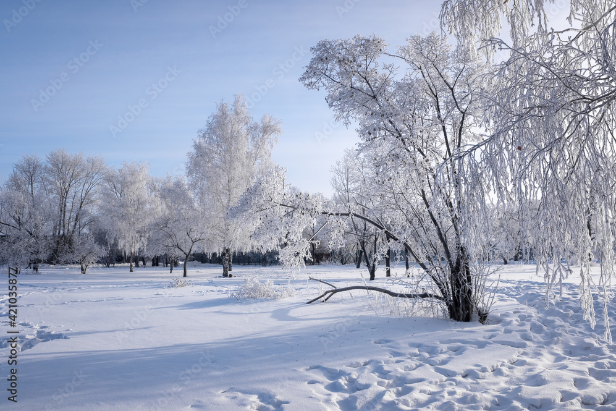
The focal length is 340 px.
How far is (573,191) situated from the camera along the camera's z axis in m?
2.46

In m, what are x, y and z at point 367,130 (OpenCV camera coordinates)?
(1.02, -1.29, 5.80)

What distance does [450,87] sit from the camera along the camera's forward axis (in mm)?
5728

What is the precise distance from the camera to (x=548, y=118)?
2.47 meters

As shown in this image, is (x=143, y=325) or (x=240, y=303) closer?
(x=143, y=325)

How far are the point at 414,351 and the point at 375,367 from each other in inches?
28.6

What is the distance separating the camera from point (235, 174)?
18.0m

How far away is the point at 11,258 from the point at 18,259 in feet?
1.18

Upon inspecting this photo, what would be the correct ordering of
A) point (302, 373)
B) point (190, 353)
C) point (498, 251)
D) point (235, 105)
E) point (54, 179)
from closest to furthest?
point (302, 373)
point (190, 353)
point (498, 251)
point (235, 105)
point (54, 179)

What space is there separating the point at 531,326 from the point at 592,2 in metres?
4.28

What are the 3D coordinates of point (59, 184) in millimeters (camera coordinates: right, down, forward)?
(-18868, -1601, 25532)

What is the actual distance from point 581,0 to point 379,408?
4.04 metres

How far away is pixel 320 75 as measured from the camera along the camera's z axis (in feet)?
20.3

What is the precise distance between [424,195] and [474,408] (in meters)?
3.46

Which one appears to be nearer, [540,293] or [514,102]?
[514,102]

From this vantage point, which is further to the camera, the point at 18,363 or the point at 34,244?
the point at 34,244

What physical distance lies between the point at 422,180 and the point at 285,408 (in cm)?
405

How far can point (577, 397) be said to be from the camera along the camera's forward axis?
8.87ft

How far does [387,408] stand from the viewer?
2710 millimetres

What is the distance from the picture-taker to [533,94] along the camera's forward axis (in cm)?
242

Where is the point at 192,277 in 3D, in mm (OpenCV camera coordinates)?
(-6360, 3977, 18511)

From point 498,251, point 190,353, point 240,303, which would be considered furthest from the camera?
point 240,303

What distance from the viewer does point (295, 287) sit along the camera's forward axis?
1155 centimetres
